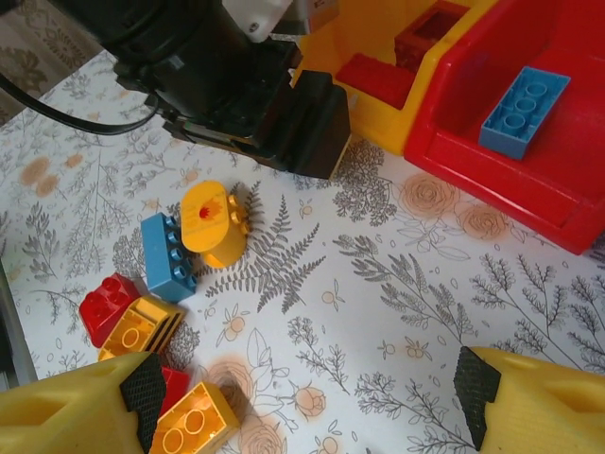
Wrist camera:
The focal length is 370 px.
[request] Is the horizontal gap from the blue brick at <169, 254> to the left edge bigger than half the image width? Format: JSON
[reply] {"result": "no"}
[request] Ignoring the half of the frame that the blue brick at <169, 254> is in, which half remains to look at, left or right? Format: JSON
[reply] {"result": "right"}
